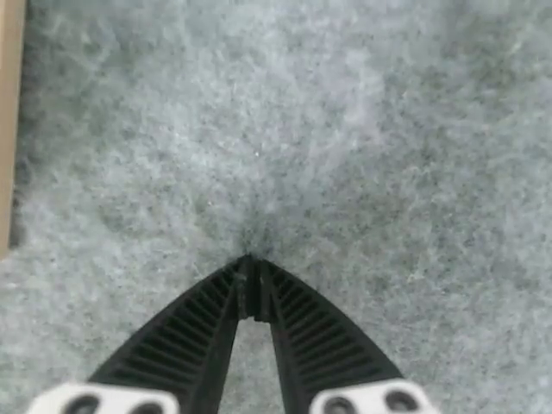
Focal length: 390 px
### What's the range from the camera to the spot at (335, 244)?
approx. 11.8 centimetres

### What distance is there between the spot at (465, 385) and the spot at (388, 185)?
approx. 7.6 centimetres

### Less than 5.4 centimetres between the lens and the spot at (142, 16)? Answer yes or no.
no

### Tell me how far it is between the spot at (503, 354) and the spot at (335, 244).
approx. 7.1 centimetres

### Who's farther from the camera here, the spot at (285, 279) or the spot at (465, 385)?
the spot at (465, 385)

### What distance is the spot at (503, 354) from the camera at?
approx. 13.1 centimetres

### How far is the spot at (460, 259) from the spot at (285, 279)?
approx. 5.6 centimetres

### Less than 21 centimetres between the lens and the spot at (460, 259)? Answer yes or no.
yes

